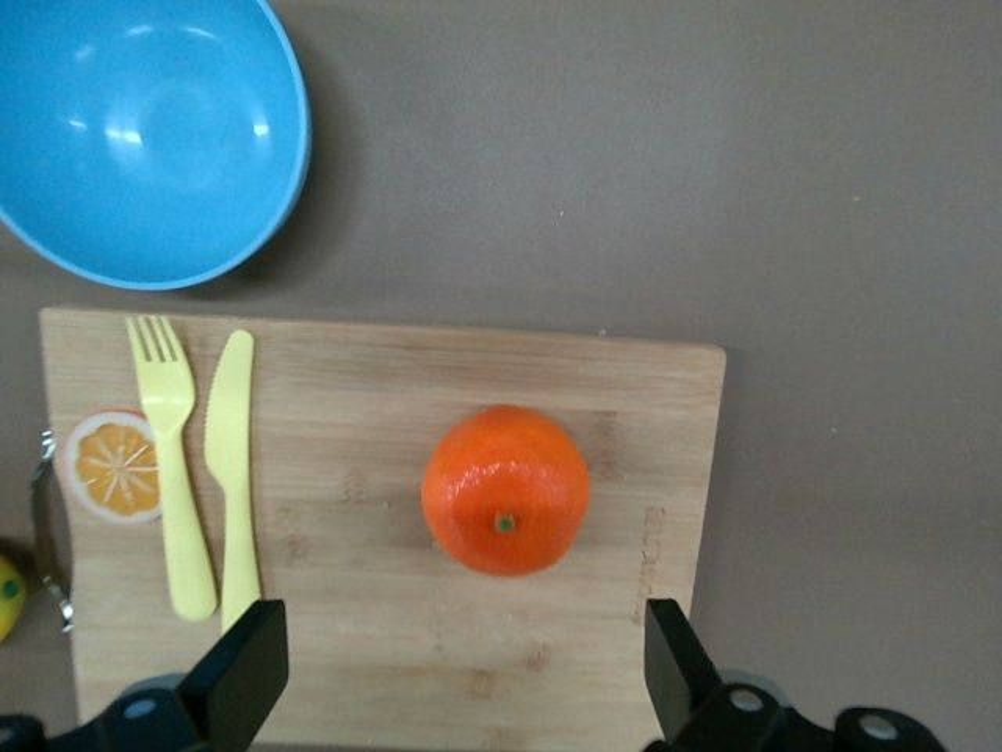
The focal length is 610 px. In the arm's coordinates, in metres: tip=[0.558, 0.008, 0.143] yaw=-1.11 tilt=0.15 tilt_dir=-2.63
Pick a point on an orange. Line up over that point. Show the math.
Orange: pixel (506, 486)
Spot straight below the gripper: (479, 480)
Offset right in the image: about 0.012 m
Offset up in the image: about -0.004 m
Image right, in the arm's axes = (cos(yaw), sin(yaw)) = (cos(-1.11), sin(-1.11)) = (0.445, -0.896)
Image up, in the arm's axes = (-sin(yaw), cos(yaw)) = (0.896, 0.445)
Move = offset right * image right + offset up * image up = 0.012 * (0.445, -0.896) + (-0.004) * (0.896, 0.445) = (0.002, -0.013) m
New position = tip + move = (0.558, 0.008) + (0.002, -0.013) = (0.560, -0.005) m
Length of the move = sqrt(0.002^2 + (-0.013)^2) = 0.013 m
Already lined up (within 0.02 m)? 0.013 < 0.02, so yes
